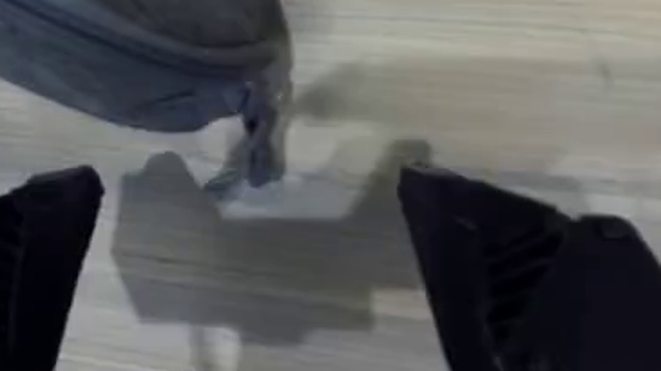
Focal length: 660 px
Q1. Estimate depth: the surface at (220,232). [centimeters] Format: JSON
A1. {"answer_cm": 26.5}

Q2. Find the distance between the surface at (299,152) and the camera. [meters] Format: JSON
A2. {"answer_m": 0.260}

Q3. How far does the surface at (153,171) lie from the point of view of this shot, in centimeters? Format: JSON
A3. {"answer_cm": 26.3}

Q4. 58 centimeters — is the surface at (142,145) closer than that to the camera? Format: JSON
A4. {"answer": true}

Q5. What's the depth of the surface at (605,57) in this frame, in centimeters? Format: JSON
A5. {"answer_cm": 25.1}

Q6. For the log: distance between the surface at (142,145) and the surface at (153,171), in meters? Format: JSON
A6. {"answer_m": 0.011}

